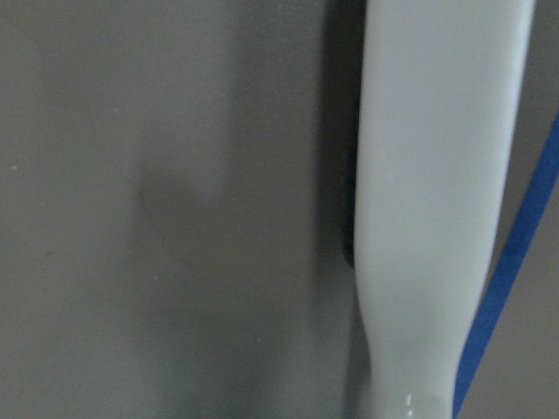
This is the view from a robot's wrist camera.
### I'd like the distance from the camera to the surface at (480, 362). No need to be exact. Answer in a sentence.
The camera sees the surface at (480, 362) at a depth of 182 millimeters.

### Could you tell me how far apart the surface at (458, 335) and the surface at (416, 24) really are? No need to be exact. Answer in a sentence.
The surface at (458, 335) and the surface at (416, 24) are 84 millimeters apart.

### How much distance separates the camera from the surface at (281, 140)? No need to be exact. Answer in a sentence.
The picture puts the surface at (281, 140) at a depth of 156 millimeters.

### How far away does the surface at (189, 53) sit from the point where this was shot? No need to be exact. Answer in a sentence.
Seen from the camera, the surface at (189, 53) lies at a depth of 148 millimeters.

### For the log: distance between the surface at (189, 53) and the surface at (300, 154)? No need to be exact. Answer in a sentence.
Measured in 3D, the distance from the surface at (189, 53) to the surface at (300, 154) is 55 millimeters.

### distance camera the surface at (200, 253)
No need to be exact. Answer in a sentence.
Relative to the camera, the surface at (200, 253) sits at a depth of 169 millimeters.

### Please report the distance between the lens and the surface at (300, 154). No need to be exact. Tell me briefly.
The scene depth at the surface at (300, 154) is 158 millimeters.

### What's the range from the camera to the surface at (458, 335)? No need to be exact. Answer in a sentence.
The surface at (458, 335) has a depth from the camera of 114 millimeters.

